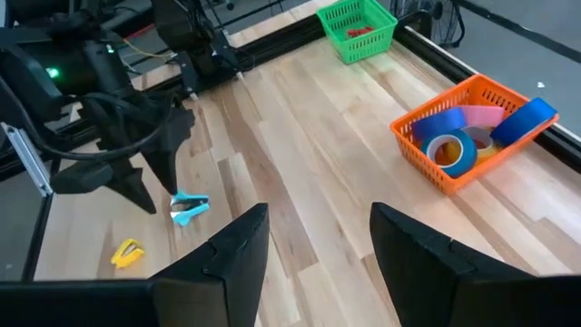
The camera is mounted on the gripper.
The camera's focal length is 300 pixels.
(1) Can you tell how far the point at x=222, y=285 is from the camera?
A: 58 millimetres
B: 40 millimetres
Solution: A
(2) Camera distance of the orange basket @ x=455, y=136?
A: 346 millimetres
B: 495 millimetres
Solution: A
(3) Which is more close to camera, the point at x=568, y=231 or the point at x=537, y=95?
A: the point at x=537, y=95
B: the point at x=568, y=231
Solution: B
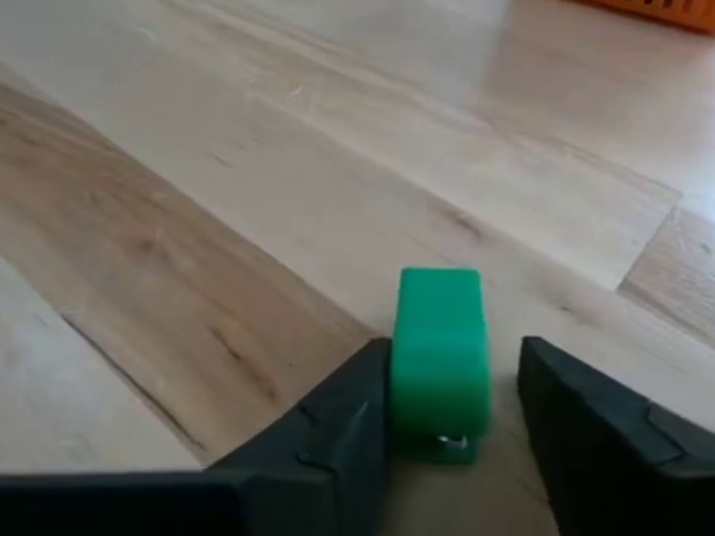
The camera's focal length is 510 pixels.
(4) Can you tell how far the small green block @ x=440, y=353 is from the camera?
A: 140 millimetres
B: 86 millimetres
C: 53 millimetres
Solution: B
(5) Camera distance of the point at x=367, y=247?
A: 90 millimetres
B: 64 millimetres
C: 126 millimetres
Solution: C
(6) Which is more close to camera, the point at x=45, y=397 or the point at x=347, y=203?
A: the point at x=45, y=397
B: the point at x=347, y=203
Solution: A
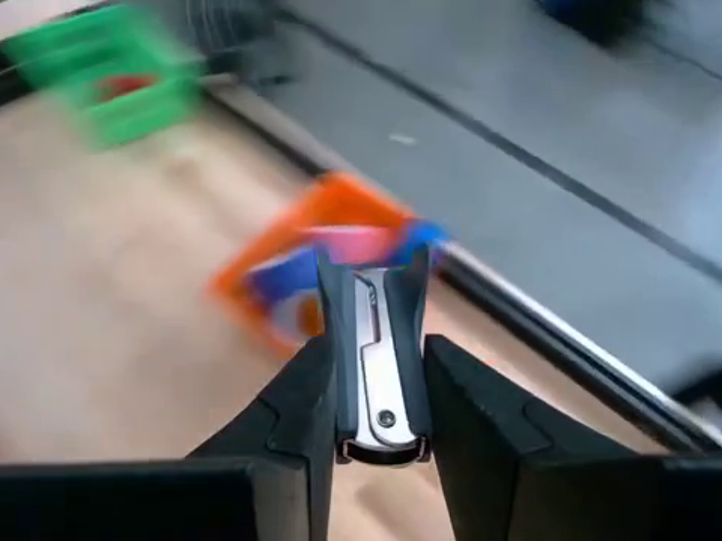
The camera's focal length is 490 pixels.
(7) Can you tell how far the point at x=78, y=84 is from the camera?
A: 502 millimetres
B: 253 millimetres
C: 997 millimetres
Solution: A
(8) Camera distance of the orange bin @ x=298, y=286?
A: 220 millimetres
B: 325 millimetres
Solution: B
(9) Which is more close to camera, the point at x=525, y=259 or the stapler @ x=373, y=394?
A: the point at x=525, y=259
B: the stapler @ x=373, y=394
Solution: B
